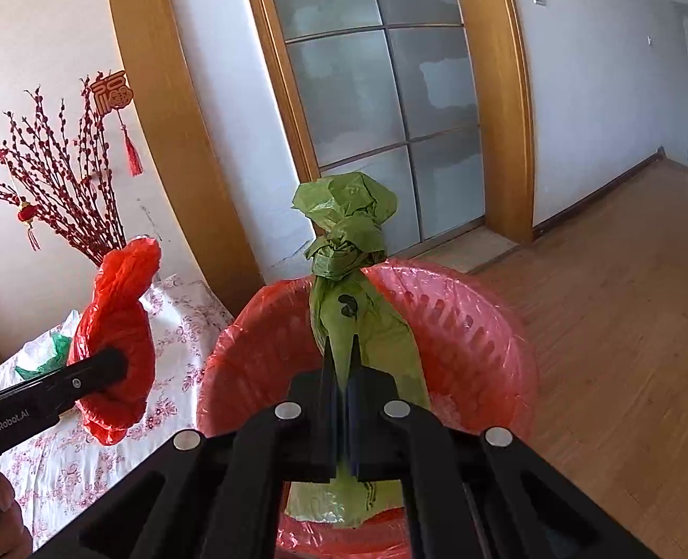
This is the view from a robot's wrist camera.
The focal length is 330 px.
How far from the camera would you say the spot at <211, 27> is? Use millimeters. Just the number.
601
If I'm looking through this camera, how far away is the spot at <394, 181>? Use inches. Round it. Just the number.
54
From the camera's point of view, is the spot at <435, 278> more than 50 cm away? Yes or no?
No.
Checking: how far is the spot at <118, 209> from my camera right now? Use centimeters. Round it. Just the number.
73
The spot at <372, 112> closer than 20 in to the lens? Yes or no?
No.
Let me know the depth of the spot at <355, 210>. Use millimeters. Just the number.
148
